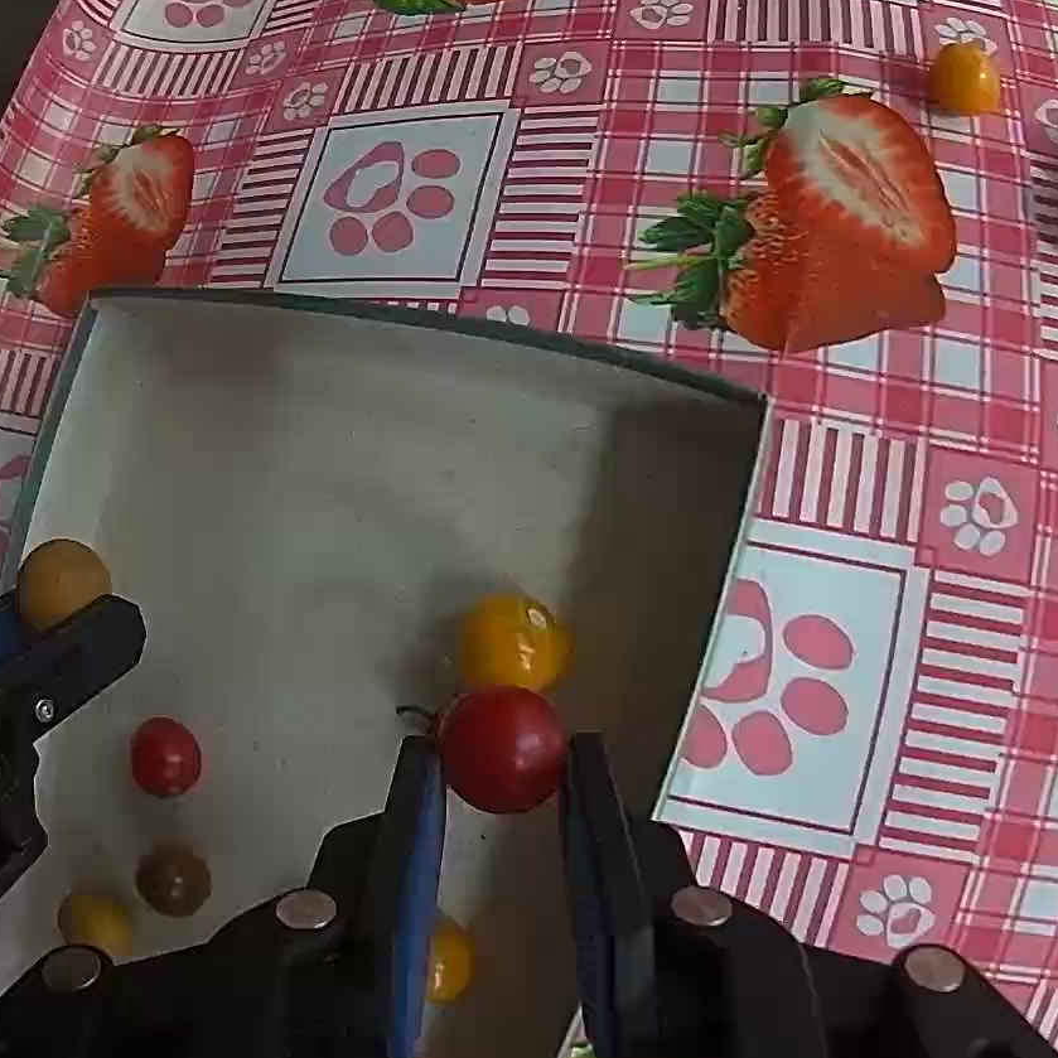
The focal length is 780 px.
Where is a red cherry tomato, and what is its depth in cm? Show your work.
Location: (498, 738)
Edge pixels: (491, 687), (515, 812)
Apparent size = sqrt((515 - 491)^2 + (812 - 687)^2) = 127 px
True size ≈ 2.0 cm
Distance from the camera = focal length * true size / apparent size = 780 * 2.0 / 127 = 12.3 cm
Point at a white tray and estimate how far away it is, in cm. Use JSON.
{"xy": [302, 482], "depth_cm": 21.6}
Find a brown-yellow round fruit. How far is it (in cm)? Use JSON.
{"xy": [63, 573], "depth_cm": 16.6}
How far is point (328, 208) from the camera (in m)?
0.232
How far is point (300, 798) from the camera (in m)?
0.203
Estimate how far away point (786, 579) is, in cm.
17.1
